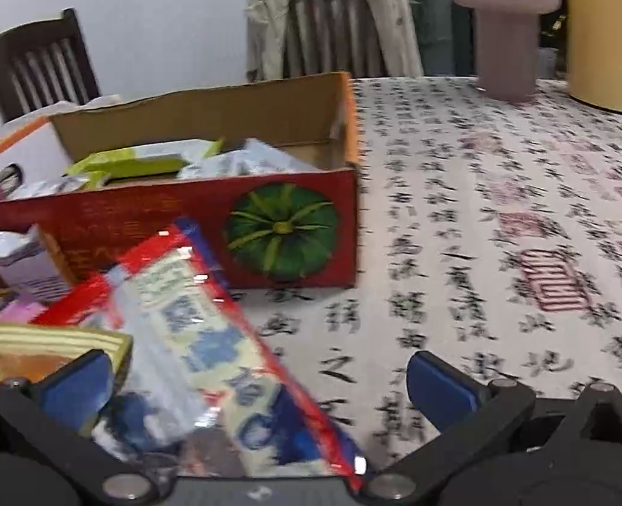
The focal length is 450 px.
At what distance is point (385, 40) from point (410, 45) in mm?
82

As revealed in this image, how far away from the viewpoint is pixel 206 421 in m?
0.141

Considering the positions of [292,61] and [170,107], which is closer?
[170,107]

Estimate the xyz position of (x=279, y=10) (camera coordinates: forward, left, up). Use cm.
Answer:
(126.8, 8.3, 75.9)

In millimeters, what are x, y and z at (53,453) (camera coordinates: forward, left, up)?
(57, 40, -32)

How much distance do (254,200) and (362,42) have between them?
4.186 feet

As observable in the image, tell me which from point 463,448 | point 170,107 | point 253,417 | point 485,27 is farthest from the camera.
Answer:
point 485,27

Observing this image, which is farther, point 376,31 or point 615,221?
point 376,31

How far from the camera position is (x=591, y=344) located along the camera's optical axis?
192 millimetres

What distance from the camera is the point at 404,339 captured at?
0.695 feet

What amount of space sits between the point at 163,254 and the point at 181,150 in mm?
227

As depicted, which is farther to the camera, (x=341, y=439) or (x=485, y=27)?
(x=485, y=27)

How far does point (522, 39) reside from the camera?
49.7 centimetres

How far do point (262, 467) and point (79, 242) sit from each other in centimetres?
17.4

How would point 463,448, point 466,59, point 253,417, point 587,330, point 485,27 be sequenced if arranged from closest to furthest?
point 463,448
point 253,417
point 587,330
point 485,27
point 466,59

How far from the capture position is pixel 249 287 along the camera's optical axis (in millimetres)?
252

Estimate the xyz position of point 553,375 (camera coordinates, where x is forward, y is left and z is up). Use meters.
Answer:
(0.181, -0.113, -0.055)

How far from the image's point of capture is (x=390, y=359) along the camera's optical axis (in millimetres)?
202

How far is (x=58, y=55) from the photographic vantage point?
103.8 centimetres

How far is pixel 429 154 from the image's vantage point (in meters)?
0.400

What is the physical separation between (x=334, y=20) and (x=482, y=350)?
1.344m

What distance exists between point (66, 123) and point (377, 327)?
16.01 inches

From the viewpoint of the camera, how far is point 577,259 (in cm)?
24.9
